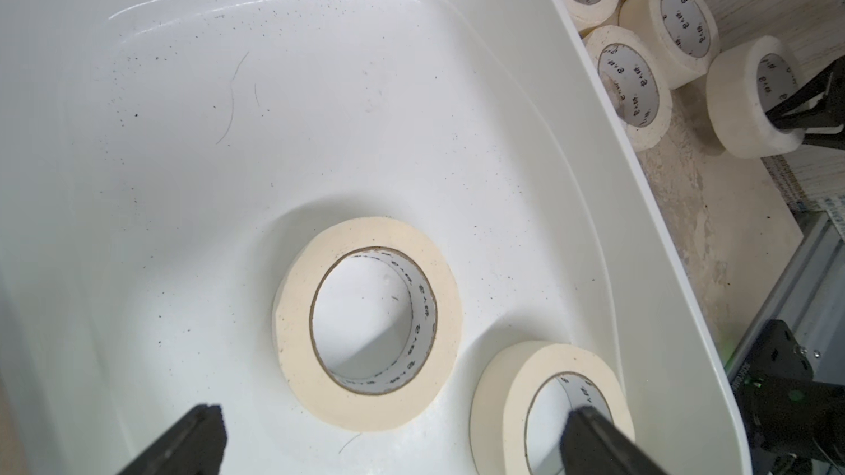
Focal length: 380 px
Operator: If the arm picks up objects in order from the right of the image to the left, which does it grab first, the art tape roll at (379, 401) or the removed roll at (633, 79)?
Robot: The removed roll
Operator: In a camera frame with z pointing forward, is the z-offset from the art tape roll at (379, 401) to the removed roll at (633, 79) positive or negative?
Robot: Positive
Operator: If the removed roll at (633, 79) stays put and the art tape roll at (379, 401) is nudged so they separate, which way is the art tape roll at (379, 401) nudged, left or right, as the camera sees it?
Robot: Left
